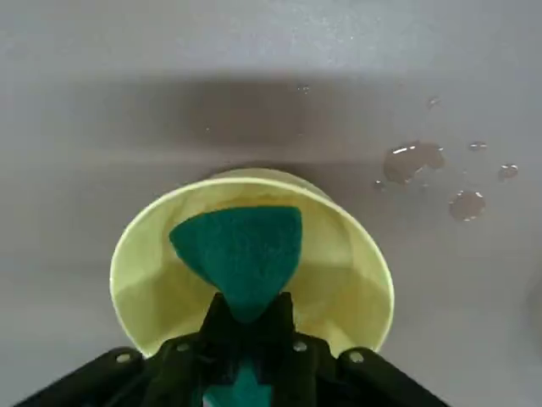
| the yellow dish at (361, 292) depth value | 0.159 m |
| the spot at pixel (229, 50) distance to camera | 0.145 m |
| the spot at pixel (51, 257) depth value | 0.187 m |
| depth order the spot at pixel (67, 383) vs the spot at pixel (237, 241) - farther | the spot at pixel (237, 241) |
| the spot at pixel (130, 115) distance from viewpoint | 0.156 m |
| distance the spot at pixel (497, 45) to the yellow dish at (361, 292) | 0.125 m |
